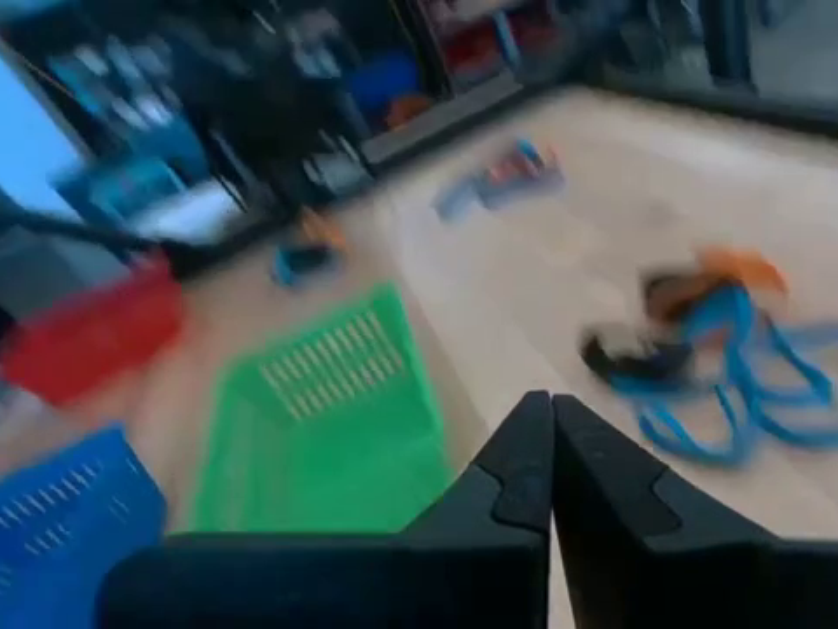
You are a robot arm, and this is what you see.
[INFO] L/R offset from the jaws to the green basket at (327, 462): 11 cm to the left.
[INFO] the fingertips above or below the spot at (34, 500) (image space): Above.
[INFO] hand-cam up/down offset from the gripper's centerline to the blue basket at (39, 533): 18 cm down.
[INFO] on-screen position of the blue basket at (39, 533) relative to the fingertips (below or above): Below.
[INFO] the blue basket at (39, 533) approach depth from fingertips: 17 cm.
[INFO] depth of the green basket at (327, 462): 32 cm.
